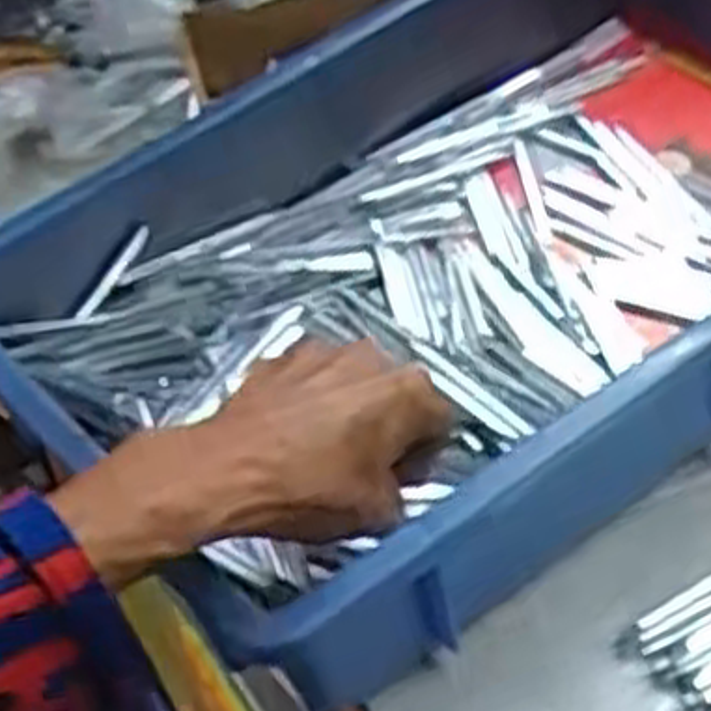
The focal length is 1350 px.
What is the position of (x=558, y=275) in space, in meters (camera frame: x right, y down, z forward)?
(0.093, -0.036, 0.618)

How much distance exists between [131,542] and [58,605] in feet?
0.095

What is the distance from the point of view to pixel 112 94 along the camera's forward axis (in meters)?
0.853

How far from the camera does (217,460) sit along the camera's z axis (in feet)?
1.363

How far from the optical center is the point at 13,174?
859 mm

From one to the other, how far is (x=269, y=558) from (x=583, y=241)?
0.226 m

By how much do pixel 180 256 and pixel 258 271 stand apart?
3.9 cm

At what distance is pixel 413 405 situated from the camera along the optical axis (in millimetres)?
441

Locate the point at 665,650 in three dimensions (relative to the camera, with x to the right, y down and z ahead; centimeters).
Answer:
(11.1, 10.5, 47.2)

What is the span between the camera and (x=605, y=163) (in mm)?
687

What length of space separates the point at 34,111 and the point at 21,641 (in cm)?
52.3

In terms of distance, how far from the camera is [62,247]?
632 millimetres

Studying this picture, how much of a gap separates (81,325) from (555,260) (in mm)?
219

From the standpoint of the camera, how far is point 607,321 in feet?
1.984

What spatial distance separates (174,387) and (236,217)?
0.112m

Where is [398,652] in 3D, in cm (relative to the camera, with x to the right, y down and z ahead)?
(1.5, 10.4, 46.8)

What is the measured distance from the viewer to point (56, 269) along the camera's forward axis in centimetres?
63.3

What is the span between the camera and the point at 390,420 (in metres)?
0.435
